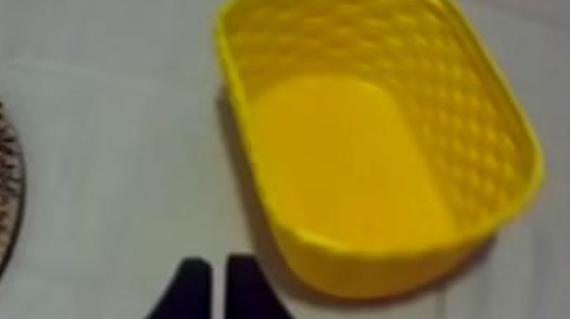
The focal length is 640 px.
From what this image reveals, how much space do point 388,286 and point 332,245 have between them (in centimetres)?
7.1

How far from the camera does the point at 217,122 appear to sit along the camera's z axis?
1.601ft

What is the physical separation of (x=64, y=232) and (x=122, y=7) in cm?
23.0

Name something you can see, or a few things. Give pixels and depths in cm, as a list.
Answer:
- yellow basket (495, 160): 41.9 cm

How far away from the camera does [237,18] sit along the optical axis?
1.386 feet

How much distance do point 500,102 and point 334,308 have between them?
0.17 m

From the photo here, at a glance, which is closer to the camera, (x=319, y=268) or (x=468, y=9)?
(x=319, y=268)

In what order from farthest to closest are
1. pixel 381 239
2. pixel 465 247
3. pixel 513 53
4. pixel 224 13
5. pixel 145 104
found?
pixel 513 53 > pixel 145 104 > pixel 381 239 > pixel 224 13 > pixel 465 247

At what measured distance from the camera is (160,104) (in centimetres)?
49.2

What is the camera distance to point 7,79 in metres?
0.49

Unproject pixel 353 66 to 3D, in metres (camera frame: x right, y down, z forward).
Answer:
(0.056, -0.075, 0.514)

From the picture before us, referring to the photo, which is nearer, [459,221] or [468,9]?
[459,221]

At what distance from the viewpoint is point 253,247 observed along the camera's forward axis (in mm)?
431

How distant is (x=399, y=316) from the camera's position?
41.3cm

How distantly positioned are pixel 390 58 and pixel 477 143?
109 mm

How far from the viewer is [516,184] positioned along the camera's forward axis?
388 millimetres

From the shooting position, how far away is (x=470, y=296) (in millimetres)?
426

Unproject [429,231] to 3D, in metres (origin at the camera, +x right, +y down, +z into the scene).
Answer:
(0.104, 0.051, 0.452)
